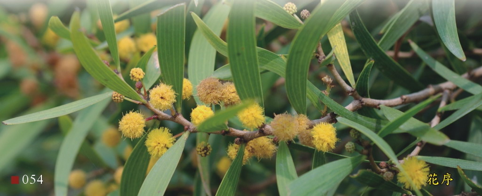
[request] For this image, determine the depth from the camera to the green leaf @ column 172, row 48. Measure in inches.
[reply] The camera is 6.8 inches from the green leaf @ column 172, row 48.
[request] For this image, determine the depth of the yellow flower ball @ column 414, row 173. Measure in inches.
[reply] The camera is 6.3 inches from the yellow flower ball @ column 414, row 173.
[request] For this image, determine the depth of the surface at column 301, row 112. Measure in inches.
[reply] The camera is 6.8 inches from the surface at column 301, row 112.
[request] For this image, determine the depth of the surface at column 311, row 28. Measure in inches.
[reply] The camera is 5.7 inches from the surface at column 311, row 28.
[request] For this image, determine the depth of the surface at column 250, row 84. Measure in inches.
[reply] The camera is 6.2 inches from the surface at column 250, row 84.
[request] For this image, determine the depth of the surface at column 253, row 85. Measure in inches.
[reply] The camera is 6.3 inches from the surface at column 253, row 85.
